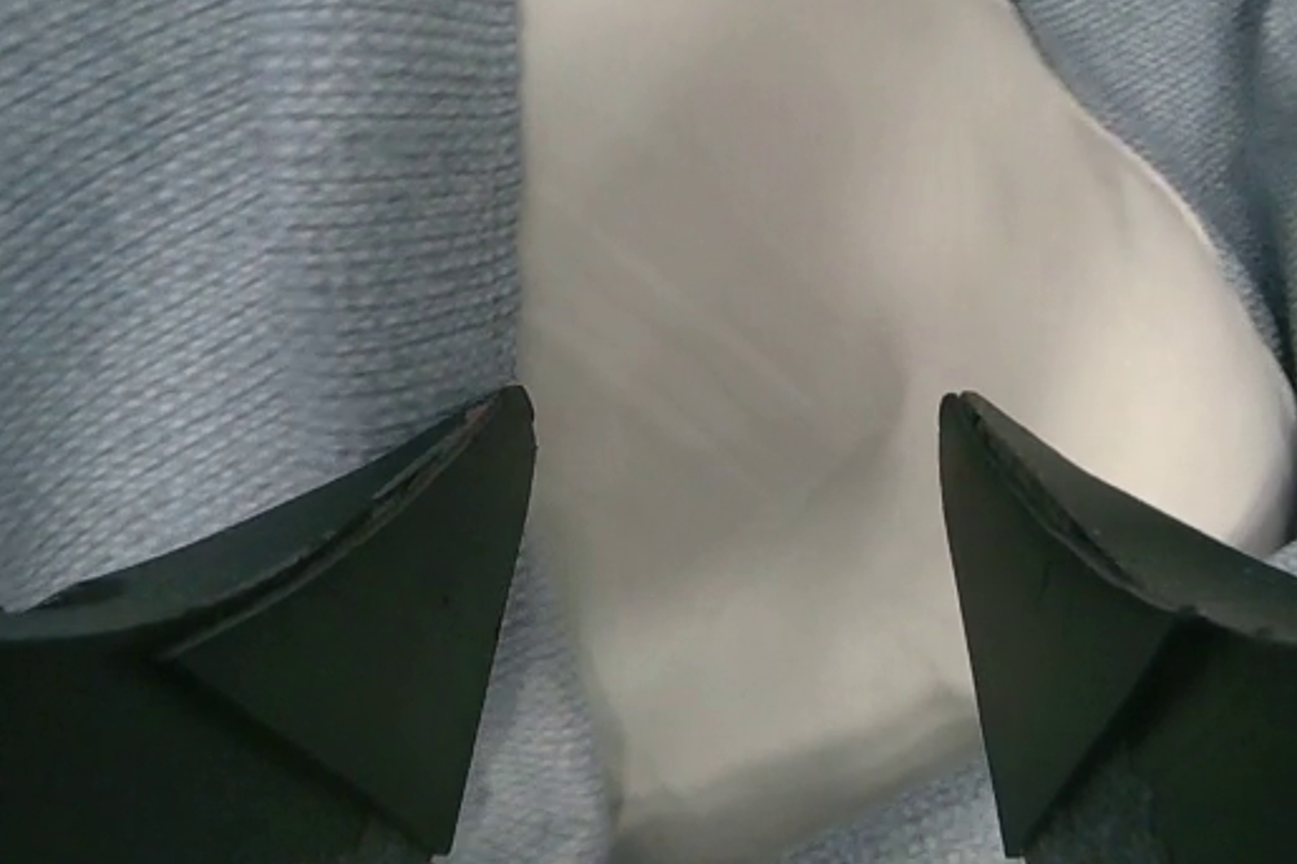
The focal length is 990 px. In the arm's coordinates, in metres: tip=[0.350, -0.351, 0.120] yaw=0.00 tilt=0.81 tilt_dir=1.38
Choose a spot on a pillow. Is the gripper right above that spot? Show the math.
Pillow: at (779, 311)
Going straight down, the gripper lands at: (719, 381)
Offset right in the picture ≈ 0.010 m
Offset up in the picture ≈ 0.012 m
Picture right, in the arm's axes = (cos(yaw), sin(yaw)) = (cos(0.00), sin(0.00)) = (1.000, 0.000)
Picture up, in the arm's axes = (-sin(yaw), cos(yaw)) = (0.000, 1.000)
Move = offset right × picture right + offset up × picture up = 0.010 × (1.000, 0.000) + 0.012 × (0.000, 1.000) = (0.010, 0.012) m
Target = tip + move = (0.350, -0.351) + (0.010, 0.012) = (0.360, -0.339) m
Distance to move = √(0.010² + 0.012²) = 0.016 m
Lined up (within 0.02 m)? 0.016 < 0.02, so yes
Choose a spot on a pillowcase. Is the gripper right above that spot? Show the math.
Pillowcase: at (227, 56)
Going straight down, the gripper lands at: (719, 381)
Offset right in the picture ≈ -0.077 m
Offset up in the picture ≈ 0.053 m
Picture right, in the arm's axes = (cos(yaw), sin(yaw)) = (cos(0.00), sin(0.00)) = (1.000, 0.000)
Picture up, in the arm's axes = (-sin(yaw), cos(yaw)) = (0.000, 1.000)
Move = offset right × picture right + offset up × picture up = -0.077 × (1.000, 0.000) + 0.053 × (0.000, 1.000) = (-0.077, 0.053) m
Target = tip + move = (0.350, -0.351) + (-0.077, 0.053) = (0.273, -0.298) m
Distance to move = √((-0.077)² + 0.053²) = 0.093 m
Lined up (within 0.02 m)? 0.093 ≥ 0.02, so no
